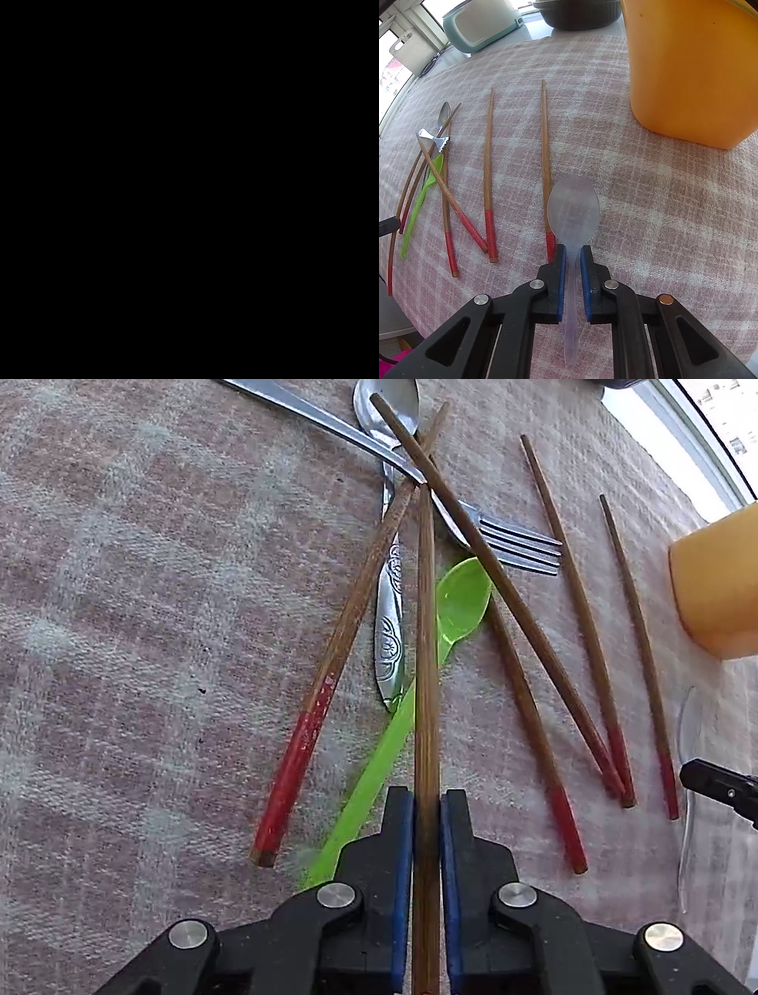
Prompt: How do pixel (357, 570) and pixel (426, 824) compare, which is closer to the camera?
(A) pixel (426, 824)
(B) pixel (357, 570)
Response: A

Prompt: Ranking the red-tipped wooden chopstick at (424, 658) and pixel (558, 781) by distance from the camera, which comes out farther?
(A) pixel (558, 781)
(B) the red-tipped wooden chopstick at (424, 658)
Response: A

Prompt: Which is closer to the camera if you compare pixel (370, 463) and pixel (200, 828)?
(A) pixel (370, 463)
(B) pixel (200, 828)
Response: B

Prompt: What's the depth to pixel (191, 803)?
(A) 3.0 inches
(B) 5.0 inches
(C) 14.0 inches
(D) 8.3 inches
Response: B

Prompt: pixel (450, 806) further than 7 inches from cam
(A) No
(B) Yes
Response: A

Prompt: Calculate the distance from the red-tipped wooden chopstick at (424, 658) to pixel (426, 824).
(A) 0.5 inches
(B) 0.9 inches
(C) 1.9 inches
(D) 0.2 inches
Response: C

